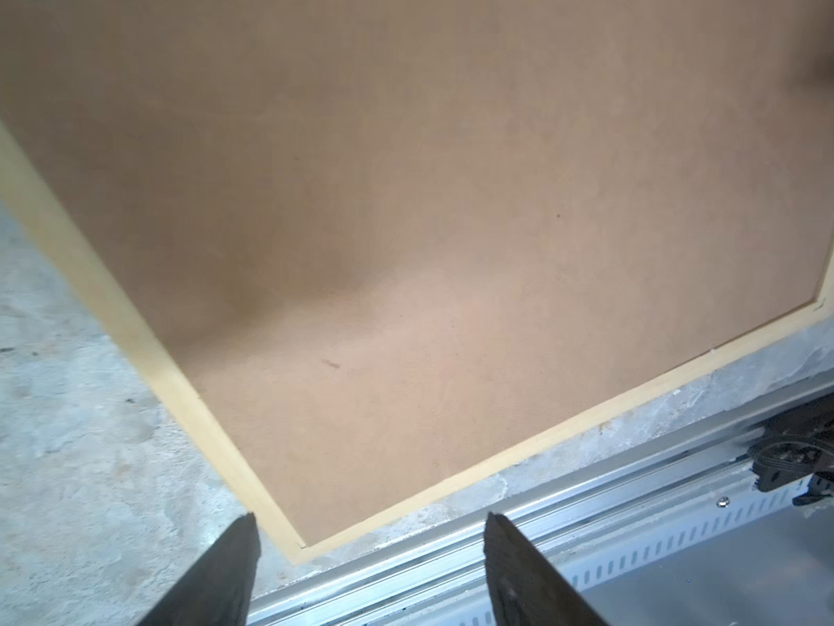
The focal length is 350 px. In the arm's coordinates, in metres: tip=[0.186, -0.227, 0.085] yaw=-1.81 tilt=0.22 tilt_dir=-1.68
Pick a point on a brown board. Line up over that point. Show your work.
Brown board: pixel (436, 223)
Spot straight below the gripper: (332, 374)
Error right in the picture: about 0.045 m
Error up in the picture: about 0.064 m
Picture right, in the arm's axes = (cos(yaw), sin(yaw)) = (cos(-1.81), sin(-1.81)) = (-0.237, -0.972)
Picture up, in the arm's axes = (-sin(yaw), cos(yaw)) = (0.972, -0.237)
Move = error right * picture right + error up * picture up = 0.045 * (-0.237, -0.972) + 0.064 * (0.972, -0.237) = (0.052, -0.059) m
New position = tip + move = (0.186, -0.227) + (0.052, -0.059) = (0.238, -0.286) m
Distance to move = sqrt(0.052^2 + (-0.059)^2) = 0.079 m
Lined up before the move (within 0.02 m)? 0.079 >= 0.02, so no
